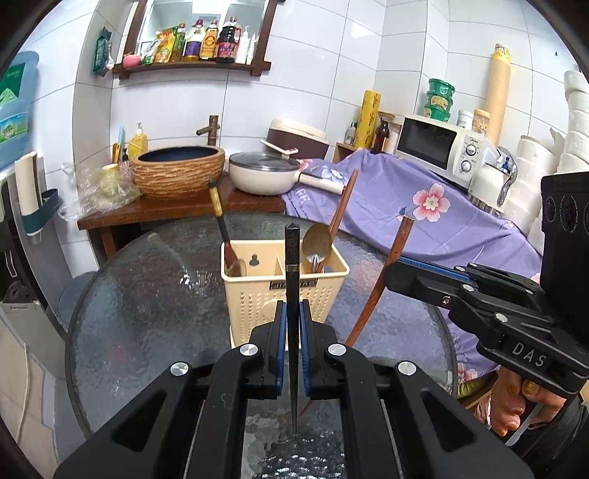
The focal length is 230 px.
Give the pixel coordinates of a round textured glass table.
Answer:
(147,294)

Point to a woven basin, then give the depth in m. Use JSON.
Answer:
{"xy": [178, 170], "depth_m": 0.623}

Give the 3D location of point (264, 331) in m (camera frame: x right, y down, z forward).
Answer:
(-0.013, 0.037, 0.094)

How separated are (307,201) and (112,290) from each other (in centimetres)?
70.8

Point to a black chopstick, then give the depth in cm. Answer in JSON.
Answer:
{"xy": [292, 265], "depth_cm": 10.7}

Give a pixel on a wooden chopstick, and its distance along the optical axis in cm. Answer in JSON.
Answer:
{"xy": [342, 206], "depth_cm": 29.0}

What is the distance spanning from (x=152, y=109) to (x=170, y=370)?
116.2cm

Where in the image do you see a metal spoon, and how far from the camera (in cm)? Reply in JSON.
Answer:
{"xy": [316, 240], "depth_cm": 27.9}

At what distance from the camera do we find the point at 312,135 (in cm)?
96.8

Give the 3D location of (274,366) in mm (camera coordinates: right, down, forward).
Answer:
(-7, 42, 72)

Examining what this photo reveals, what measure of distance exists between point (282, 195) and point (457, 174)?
726mm

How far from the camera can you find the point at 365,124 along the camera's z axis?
1070mm

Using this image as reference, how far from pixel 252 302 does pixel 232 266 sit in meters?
0.05

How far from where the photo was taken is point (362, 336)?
0.36m

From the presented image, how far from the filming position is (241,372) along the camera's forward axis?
6.6 cm

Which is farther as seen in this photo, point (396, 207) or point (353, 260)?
point (396, 207)

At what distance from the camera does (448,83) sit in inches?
26.25

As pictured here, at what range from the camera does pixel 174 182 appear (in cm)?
64.4

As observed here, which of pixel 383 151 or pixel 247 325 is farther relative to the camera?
pixel 383 151

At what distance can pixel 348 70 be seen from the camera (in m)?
1.00

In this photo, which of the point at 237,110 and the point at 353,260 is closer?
the point at 353,260

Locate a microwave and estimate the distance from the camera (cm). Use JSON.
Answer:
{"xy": [437, 147], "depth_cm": 76.7}

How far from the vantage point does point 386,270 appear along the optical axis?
120mm
